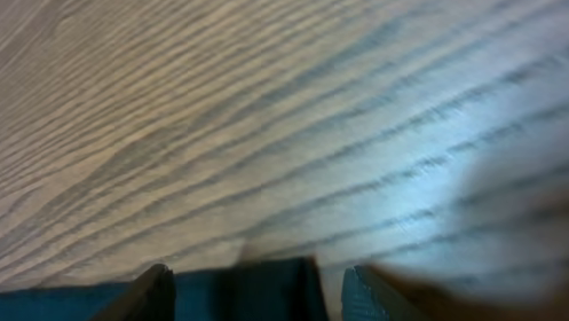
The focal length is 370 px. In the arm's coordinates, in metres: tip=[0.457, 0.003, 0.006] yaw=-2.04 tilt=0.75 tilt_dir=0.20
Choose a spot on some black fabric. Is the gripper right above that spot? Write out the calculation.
Black fabric: pixel (250, 312)
Spot straight below the gripper: (286, 274)
Gap right in the image ≈ -0.012 m
Gap up in the image ≈ -0.013 m
Image right, in the arm's axes = (cos(yaw), sin(yaw)) = (cos(-2.04), sin(-2.04)) = (-0.452, -0.892)
Image up, in the arm's axes = (-sin(yaw), cos(yaw)) = (0.892, -0.452)
Move = gap right × image right + gap up × image up = -0.012 × (-0.452, -0.892) + (-0.013) × (0.892, -0.452) = (-0.006, 0.017) m
New position = tip + move = (0.457, 0.003) + (-0.006, 0.017) = (0.451, 0.020) m
Length of the move = √((-0.006)² + 0.017²) = 0.018 m
Lined up (within 0.02 m)? 0.018 < 0.02, so yes
